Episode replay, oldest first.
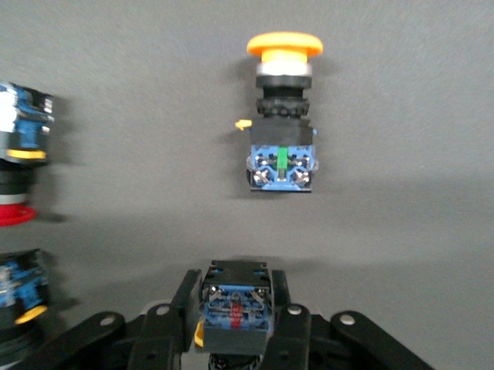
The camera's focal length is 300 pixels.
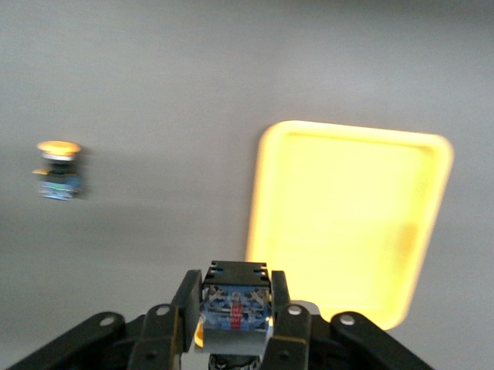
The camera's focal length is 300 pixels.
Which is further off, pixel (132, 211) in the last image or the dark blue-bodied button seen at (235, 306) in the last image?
pixel (132, 211) in the last image
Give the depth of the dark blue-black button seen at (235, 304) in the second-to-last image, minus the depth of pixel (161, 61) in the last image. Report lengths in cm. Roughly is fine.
-25 centimeters
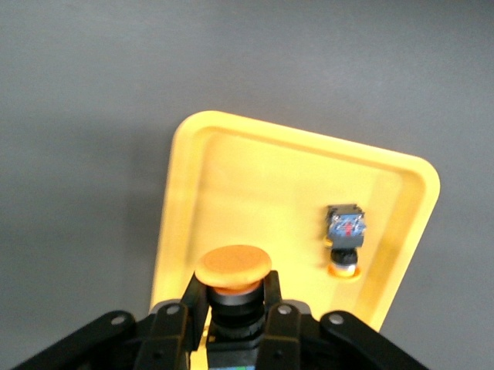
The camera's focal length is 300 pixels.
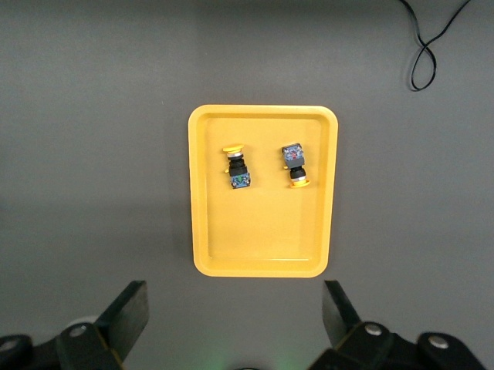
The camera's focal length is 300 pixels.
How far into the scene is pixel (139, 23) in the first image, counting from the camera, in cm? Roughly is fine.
about 17 centimeters
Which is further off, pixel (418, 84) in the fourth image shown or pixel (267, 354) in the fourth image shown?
pixel (267, 354) in the fourth image shown
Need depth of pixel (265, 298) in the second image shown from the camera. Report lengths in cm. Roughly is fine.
about 15 centimeters
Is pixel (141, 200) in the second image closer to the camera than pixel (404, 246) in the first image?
no
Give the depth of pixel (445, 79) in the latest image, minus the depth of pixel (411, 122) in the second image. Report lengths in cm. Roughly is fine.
10 centimeters
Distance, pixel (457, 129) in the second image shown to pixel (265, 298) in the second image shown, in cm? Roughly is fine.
about 43 centimeters
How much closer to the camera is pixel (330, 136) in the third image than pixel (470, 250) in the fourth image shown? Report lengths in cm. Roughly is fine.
30 centimeters
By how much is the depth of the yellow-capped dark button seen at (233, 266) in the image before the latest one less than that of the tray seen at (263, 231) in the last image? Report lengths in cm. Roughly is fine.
46 centimeters
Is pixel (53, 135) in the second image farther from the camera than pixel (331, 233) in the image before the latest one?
yes
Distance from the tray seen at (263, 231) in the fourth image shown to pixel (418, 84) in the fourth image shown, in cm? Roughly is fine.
about 40 centimeters
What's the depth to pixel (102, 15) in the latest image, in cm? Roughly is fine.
about 52 centimeters
